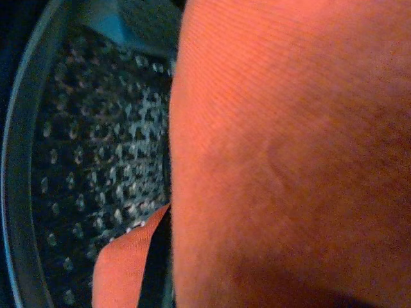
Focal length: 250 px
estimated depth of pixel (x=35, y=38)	6 in
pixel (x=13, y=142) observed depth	7 in
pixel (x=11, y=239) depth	7 in
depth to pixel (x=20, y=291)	7 in
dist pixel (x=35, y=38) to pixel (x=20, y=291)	7 in
